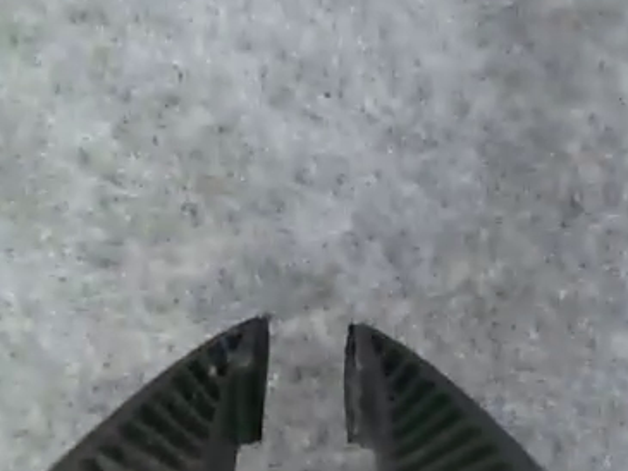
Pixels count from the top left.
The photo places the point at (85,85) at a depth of 14.2 cm.
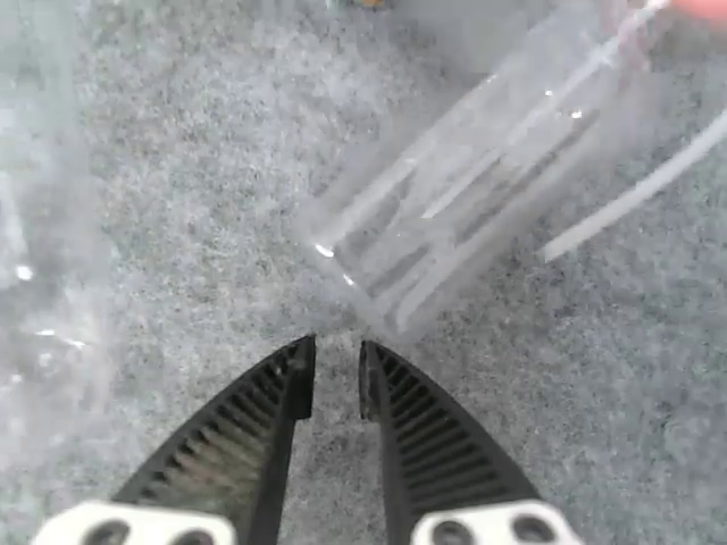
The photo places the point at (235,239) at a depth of 14.0 cm.
